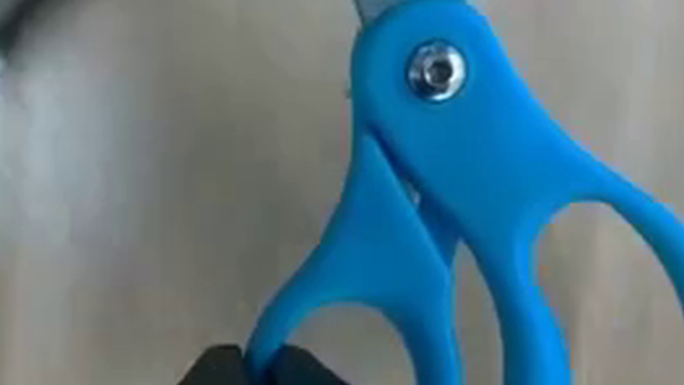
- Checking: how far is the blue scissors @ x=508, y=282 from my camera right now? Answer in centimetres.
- 10.9 centimetres
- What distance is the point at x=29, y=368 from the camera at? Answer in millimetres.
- 118 millimetres
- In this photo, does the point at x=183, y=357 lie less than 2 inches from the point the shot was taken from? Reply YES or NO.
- NO
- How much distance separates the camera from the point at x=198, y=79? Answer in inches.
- 4.8 inches
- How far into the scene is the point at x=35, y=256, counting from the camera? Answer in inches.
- 4.6 inches
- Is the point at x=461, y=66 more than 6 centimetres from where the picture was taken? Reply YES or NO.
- YES
